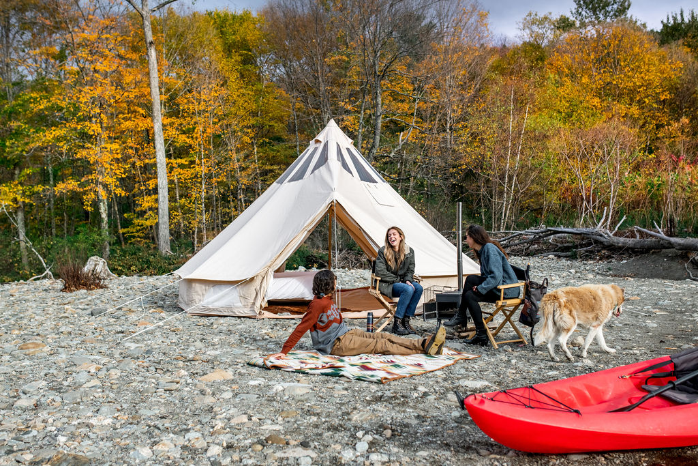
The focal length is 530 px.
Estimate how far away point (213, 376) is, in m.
4.109
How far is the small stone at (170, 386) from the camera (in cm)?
389.8
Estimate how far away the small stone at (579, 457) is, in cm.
264.5
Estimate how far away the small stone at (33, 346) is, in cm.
510.5
